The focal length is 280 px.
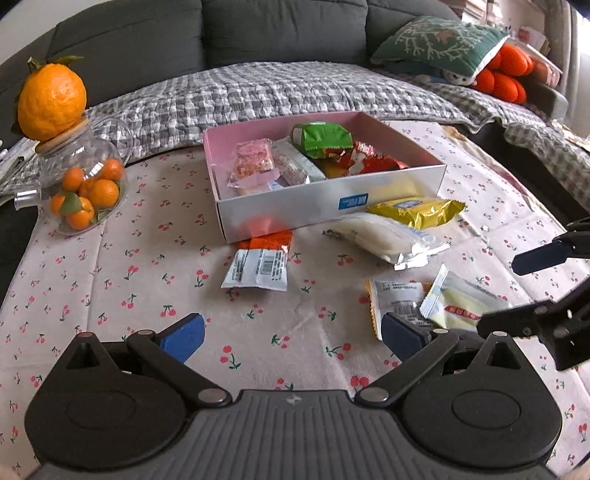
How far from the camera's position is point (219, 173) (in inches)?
12.80

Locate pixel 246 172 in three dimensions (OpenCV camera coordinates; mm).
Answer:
(-42, -72, 244)

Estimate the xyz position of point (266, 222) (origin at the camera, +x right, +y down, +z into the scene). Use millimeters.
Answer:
(-23, -24, 237)

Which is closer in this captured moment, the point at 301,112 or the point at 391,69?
the point at 301,112

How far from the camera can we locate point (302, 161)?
28.2 cm

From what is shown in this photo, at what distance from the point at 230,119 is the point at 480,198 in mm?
374

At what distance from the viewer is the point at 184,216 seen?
0.278 m

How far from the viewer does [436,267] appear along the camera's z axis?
216 millimetres

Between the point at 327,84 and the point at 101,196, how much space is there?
41.3 cm

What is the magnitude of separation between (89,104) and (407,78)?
39.80 inches

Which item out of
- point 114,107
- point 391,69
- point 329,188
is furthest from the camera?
point 391,69

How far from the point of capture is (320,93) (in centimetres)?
41.2

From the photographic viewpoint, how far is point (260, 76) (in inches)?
19.54

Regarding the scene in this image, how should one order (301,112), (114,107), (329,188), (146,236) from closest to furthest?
(329,188) < (146,236) < (301,112) < (114,107)

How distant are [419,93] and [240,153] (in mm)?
465

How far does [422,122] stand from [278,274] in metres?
0.448

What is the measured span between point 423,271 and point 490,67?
933 mm

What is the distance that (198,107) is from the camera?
37.0cm

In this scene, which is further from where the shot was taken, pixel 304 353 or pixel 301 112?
pixel 301 112

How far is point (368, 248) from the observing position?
0.197m

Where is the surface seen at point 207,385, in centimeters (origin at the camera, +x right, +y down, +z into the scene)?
(-2.3, 3.6, 6.4)

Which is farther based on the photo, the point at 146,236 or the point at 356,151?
the point at 356,151

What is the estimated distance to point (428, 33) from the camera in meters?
0.566
